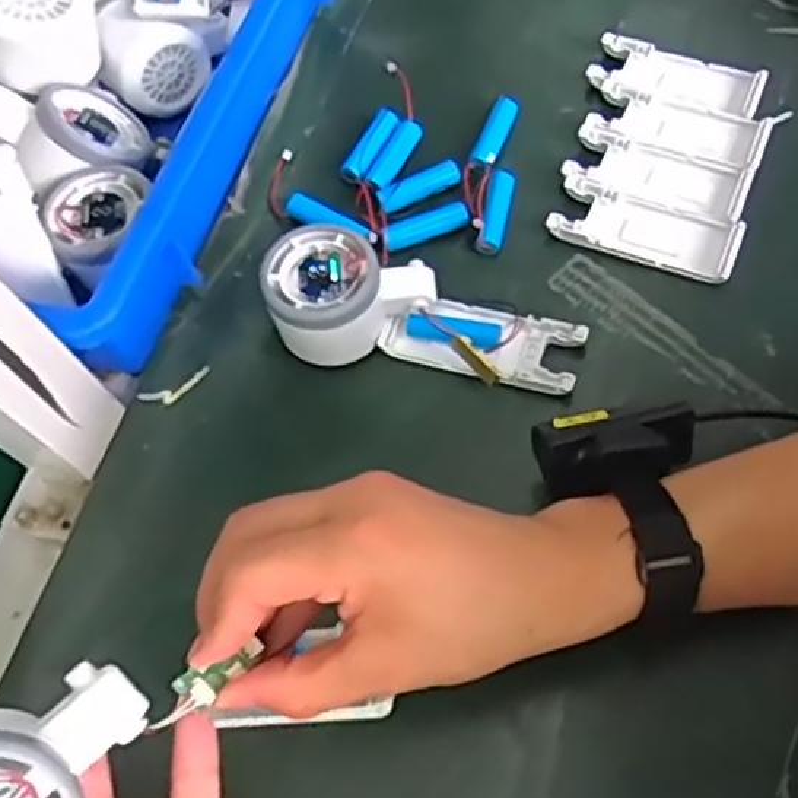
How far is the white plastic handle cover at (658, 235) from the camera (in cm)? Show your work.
Opposite edges: (547, 216), (738, 254)
Physical size: about 10.8 cm
Apparent size = sqrt((738 - 547)^2 + (254 - 216)^2) = 195 px
Focal length: about 900 px
Depth = focal length * physical size / apparent size = 900 * 10.8 / 195 = 49.8 cm
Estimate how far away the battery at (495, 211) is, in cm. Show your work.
Opposite edges: (505, 168), (486, 255)
Physical size: about 4.9 cm
Apparent size = sqrt((505 - 486)^2 + (255 - 168)^2) = 89 px
Depth = focal length * physical size / apparent size = 900 * 4.9 / 89 = 49.6 cm
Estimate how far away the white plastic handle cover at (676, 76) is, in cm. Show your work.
Opposite edges: (587, 69), (757, 110)
Physical size: about 10.7 cm
Apparent size = sqrt((757 - 587)^2 + (110 - 69)^2) = 175 px
Depth = focal length * physical size / apparent size = 900 * 10.7 / 175 = 55.0 cm
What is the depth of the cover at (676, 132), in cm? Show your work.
Opposite edges: (582, 124), (766, 146)
Physical size: about 11.0 cm
Apparent size = sqrt((766 - 582)^2 + (146 - 124)^2) = 185 px
Depth = focal length * physical size / apparent size = 900 * 11.0 / 185 = 53.5 cm
